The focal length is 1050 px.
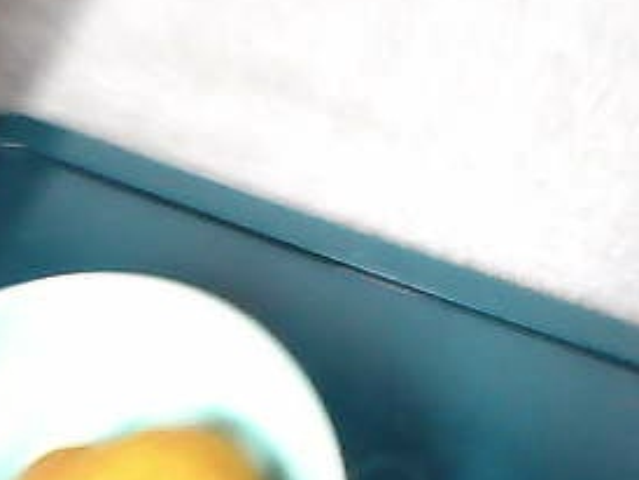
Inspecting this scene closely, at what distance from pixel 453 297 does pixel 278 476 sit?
0.075 metres

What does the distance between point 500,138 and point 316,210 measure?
0.189 feet

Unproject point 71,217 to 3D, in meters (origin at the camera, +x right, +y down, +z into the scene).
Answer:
(-0.075, -0.007, 0.315)

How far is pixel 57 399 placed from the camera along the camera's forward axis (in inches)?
10.64

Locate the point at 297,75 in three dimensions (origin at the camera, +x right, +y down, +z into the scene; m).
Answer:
(-0.007, -0.051, 0.330)

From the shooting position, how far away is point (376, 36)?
0.332 m

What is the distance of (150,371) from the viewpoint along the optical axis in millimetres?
264

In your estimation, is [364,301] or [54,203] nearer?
[364,301]

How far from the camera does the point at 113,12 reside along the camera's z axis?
13.62 inches

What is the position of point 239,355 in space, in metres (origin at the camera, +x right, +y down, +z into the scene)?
(-0.018, 0.027, 0.240)

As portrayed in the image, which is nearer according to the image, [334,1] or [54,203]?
[54,203]

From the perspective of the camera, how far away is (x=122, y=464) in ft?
0.794

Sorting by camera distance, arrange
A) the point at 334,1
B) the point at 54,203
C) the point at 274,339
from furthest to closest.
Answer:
the point at 334,1, the point at 54,203, the point at 274,339

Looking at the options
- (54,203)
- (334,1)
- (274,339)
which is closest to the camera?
(274,339)

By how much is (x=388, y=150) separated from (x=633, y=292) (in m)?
0.080

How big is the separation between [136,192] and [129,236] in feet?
0.047

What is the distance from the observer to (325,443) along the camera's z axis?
225mm

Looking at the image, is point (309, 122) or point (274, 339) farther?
point (309, 122)

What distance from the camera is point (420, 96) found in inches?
12.68

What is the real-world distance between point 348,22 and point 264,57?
0.028 m

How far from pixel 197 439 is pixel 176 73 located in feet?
0.442

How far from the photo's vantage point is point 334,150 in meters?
0.318

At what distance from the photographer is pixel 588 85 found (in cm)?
31.8
